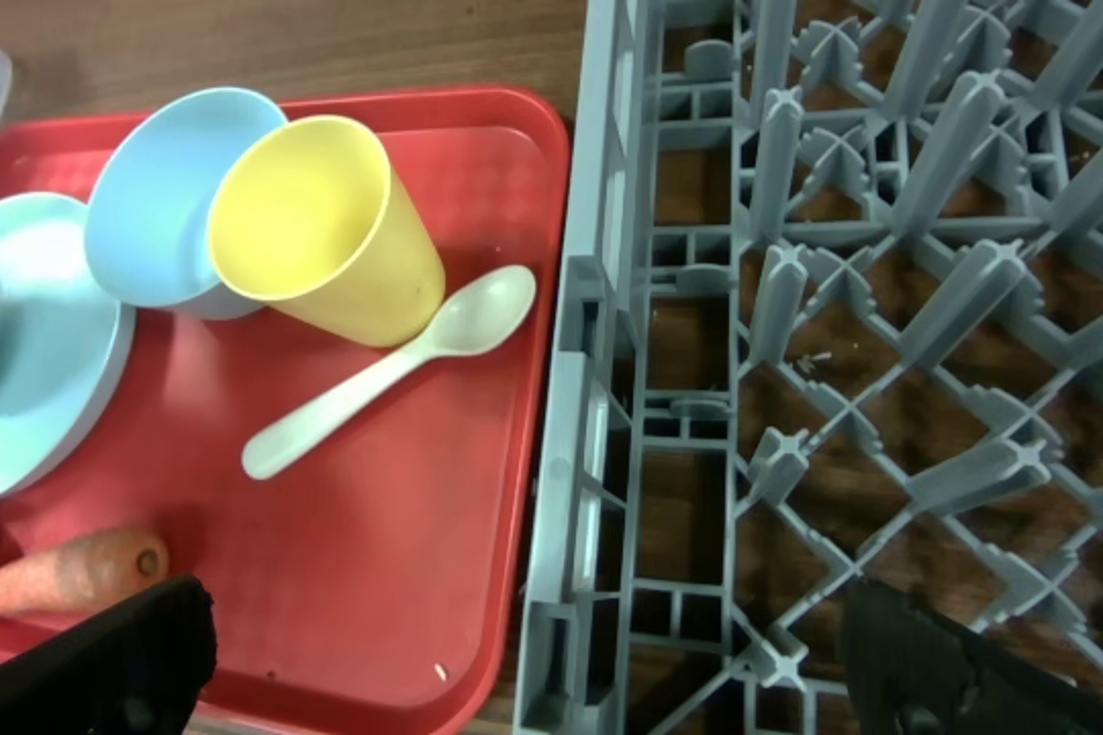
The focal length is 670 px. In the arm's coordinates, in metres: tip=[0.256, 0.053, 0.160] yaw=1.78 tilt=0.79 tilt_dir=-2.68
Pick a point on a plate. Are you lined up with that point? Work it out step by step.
Plate: at (7, 439)
Going straight down, the gripper lands at: (629, 599)
Offset right in the picture ≈ -0.331 m
Offset up in the picture ≈ 0.075 m
Picture right, in the arm's axes = (cos(yaw), sin(yaw)) = (cos(1.78), sin(1.78)) = (-0.208, 0.978)
Picture up, in the arm's axes = (-sin(yaw), cos(yaw)) = (-0.978, -0.208)
Move = offset right × picture right + offset up × picture up = -0.331 × (-0.208, 0.978) + 0.075 × (-0.978, -0.208) = (-0.005, -0.339) m
New position = tip + move = (0.256, 0.053) + (-0.005, -0.339) = (0.251, -0.286) m
Length of the move = √((-0.005)² + (-0.339)²) = 0.339 m
Lined up (within 0.02 m)? 0.339 ≥ 0.02, so no
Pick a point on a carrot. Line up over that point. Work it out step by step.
Carrot: at (84, 574)
Going straight down, the gripper lands at: (629, 599)
Offset right in the picture ≈ -0.230 m
Offset up in the picture ≈ 0.006 m
Picture right, in the arm's axes = (cos(yaw), sin(yaw)) = (cos(1.78), sin(1.78)) = (-0.208, 0.978)
Picture up, in the arm's axes = (-sin(yaw), cos(yaw)) = (-0.978, -0.208)
Move = offset right × picture right + offset up × picture up = -0.230 × (-0.208, 0.978) + 0.006 × (-0.978, -0.208) = (0.042, -0.226) m
New position = tip + move = (0.256, 0.053) + (0.042, -0.226) = (0.298, -0.173) m
Length of the move = √(0.042² + (-0.226)²) = 0.230 m
Already lined up (within 0.02 m)? 0.230 ≥ 0.02, so no
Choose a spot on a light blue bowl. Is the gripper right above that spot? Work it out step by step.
Light blue bowl: at (174, 160)
Going straight down, the gripper lands at: (629, 599)
Offset right in the picture ≈ -0.227 m
Offset up in the picture ≈ 0.215 m
Picture right, in the arm's axes = (cos(yaw), sin(yaw)) = (cos(1.78), sin(1.78)) = (-0.208, 0.978)
Picture up, in the arm's axes = (-sin(yaw), cos(yaw)) = (-0.978, -0.208)
Move = offset right × picture right + offset up × picture up = -0.227 × (-0.208, 0.978) + 0.215 × (-0.978, -0.208) = (-0.163, -0.267) m
New position = tip + move = (0.256, 0.053) + (-0.163, -0.267) = (0.093, -0.214) m
Length of the move = √((-0.163)² + (-0.267)²) = 0.313 m
Lined up (within 0.02 m)? 0.313 ≥ 0.02, so no
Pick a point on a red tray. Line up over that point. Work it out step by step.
Red tray: at (352, 554)
Going straight down, the gripper lands at: (629, 599)
Offset right in the picture ≈ -0.119 m
Offset up in the picture ≈ 0.016 m
Picture right, in the arm's axes = (cos(yaw), sin(yaw)) = (cos(1.78), sin(1.78)) = (-0.208, 0.978)
Picture up, in the arm's axes = (-sin(yaw), cos(yaw)) = (-0.978, -0.208)
Move = offset right × picture right + offset up × picture up = -0.119 × (-0.208, 0.978) + 0.016 × (-0.978, -0.208) = (0.009, -0.120) m
New position = tip + move = (0.256, 0.053) + (0.009, -0.120) = (0.265, -0.067) m
Length of the move = √(0.009² + (-0.120)²) = 0.120 m
Already lined up (within 0.02 m)? 0.120 ≥ 0.02, so no
